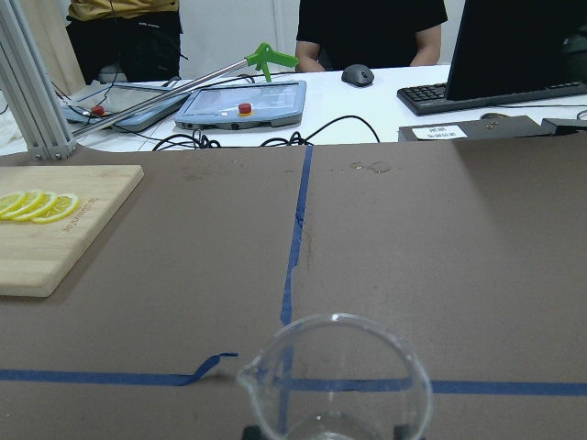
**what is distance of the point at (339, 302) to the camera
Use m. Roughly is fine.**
0.38 m

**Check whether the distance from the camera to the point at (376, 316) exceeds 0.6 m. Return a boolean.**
False

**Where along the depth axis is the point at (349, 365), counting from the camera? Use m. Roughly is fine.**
0.32 m

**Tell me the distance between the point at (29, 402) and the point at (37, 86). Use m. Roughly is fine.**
0.45 m

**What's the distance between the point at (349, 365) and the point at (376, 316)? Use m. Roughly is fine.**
0.06 m

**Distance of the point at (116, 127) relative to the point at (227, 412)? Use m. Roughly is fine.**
0.85 m

